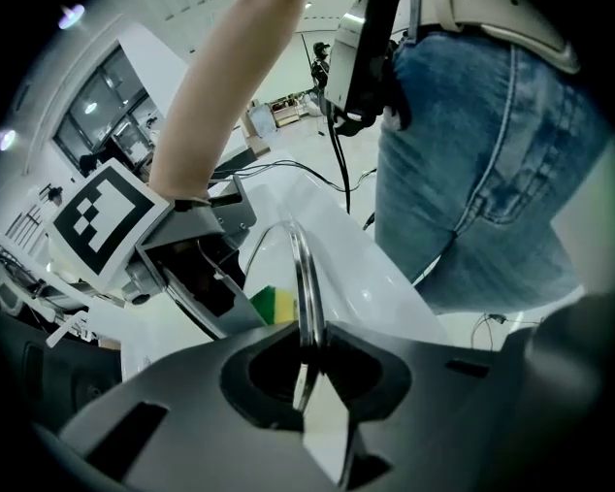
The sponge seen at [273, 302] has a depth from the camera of 5.1 in.
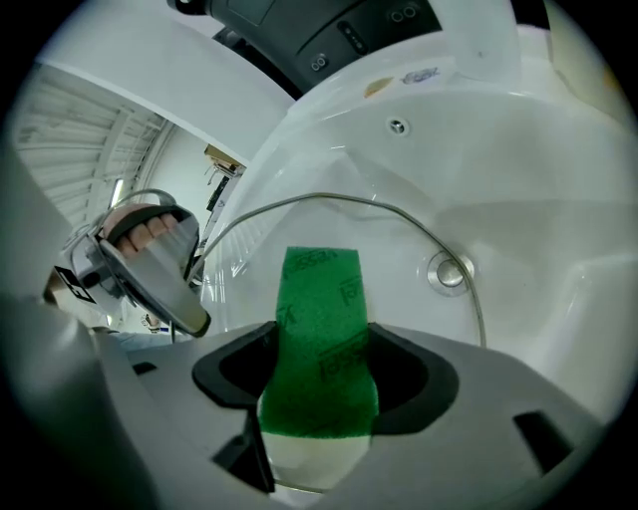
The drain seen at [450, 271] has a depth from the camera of 6.0 in.
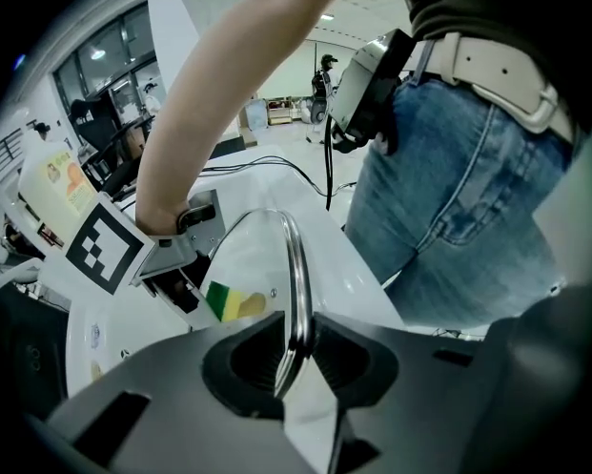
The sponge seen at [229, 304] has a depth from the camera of 6.8 in.
